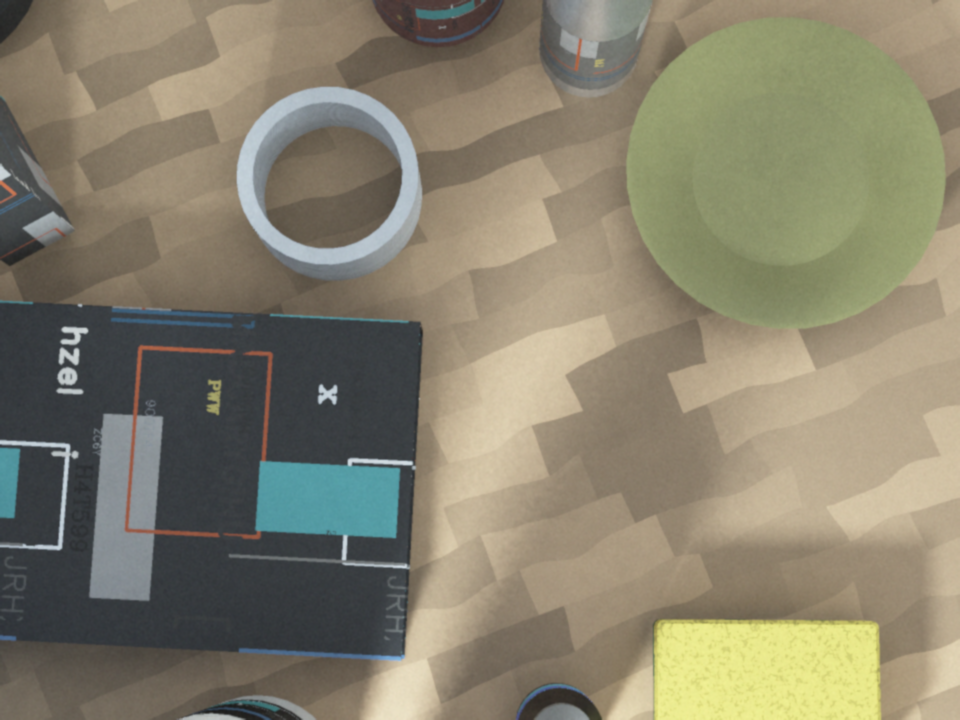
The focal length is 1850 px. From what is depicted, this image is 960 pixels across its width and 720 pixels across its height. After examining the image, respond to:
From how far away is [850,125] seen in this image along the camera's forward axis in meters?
0.979

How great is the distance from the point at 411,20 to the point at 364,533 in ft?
0.863

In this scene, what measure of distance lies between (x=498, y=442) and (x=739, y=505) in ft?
0.424

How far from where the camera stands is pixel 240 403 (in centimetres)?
93.4

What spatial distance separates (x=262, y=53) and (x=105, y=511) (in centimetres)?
25.9

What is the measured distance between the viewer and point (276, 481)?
92.9 centimetres

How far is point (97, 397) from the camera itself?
93.5cm

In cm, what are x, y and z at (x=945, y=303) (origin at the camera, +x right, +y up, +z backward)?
(24.5, 3.0, -97.1)

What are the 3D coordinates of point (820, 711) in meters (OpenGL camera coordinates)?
(0.169, -0.174, -0.914)

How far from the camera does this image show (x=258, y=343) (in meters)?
0.938

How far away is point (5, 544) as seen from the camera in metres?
0.926

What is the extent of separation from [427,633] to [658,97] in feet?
0.997

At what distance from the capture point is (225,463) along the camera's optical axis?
3.052 feet

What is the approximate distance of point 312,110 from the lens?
951 millimetres

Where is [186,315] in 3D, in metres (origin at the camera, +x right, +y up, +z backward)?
(-0.150, 0.023, -0.940)

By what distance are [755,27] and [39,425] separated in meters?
0.424

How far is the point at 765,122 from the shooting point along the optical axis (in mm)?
980

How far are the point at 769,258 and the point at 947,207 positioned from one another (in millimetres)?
99
